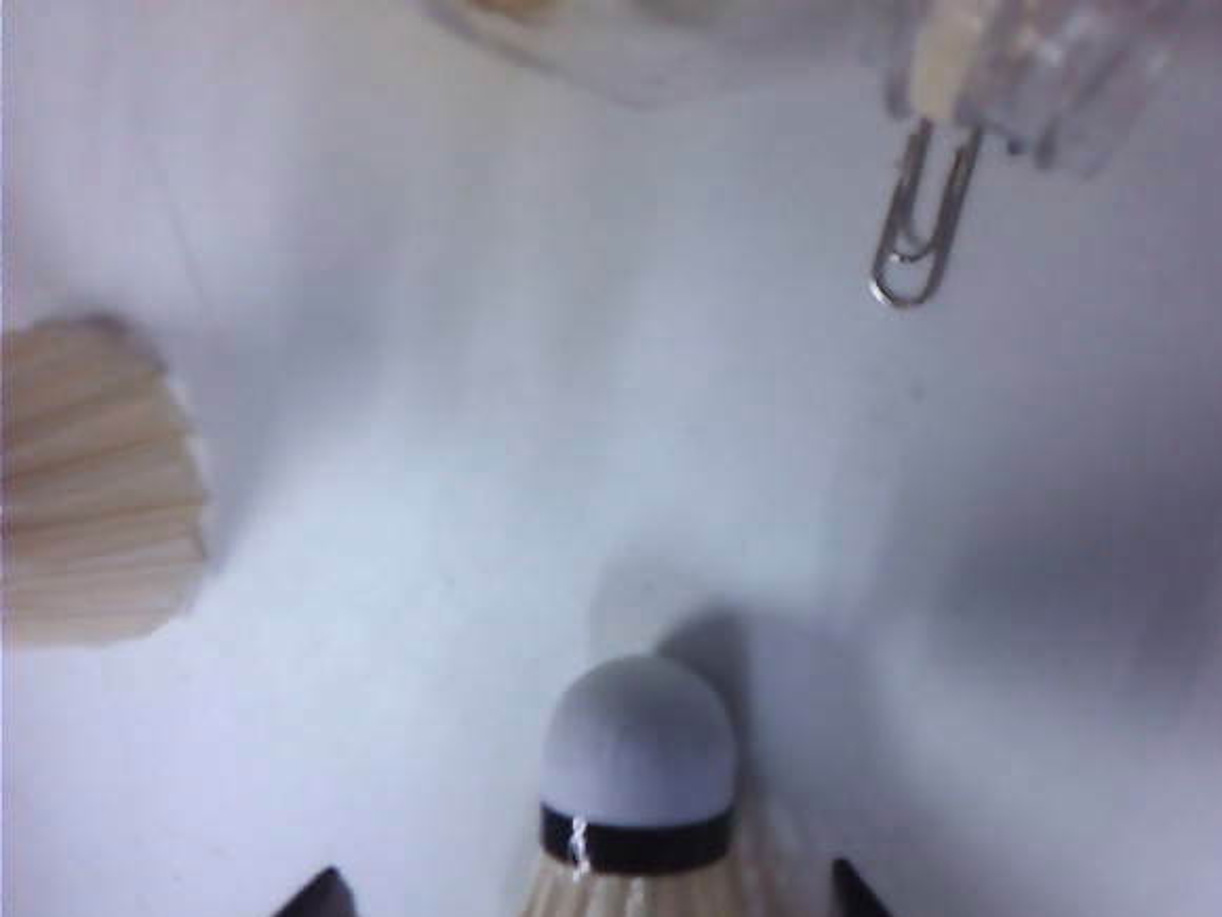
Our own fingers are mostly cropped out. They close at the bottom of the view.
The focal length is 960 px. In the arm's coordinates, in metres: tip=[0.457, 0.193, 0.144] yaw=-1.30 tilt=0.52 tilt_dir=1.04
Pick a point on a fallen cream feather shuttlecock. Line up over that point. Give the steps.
Fallen cream feather shuttlecock: at (635, 846)
Going straight down, the gripper lands at: (723, 737)
Error right in the image ≈ -0.008 m
Error up in the image ≈ -0.011 m
Image right, in the arm's axes = (cos(yaw), sin(yaw)) = (cos(-1.30), sin(-1.30)) = (0.267, -0.964)
Image up, in the arm's axes = (-sin(yaw), cos(yaw)) = (0.964, 0.267)
Move = error right × image right + error up × image up = -0.008 × (0.267, -0.964) + (-0.011) × (0.964, 0.267) = (-0.013, 0.005) m
New position = tip + move = (0.457, 0.193) + (-0.013, 0.005) = (0.444, 0.198) m
Distance to move = √((-0.013)² + 0.005²) = 0.014 m
Lined up before moving (within 0.02 m)? 0.014 < 0.02, so yes
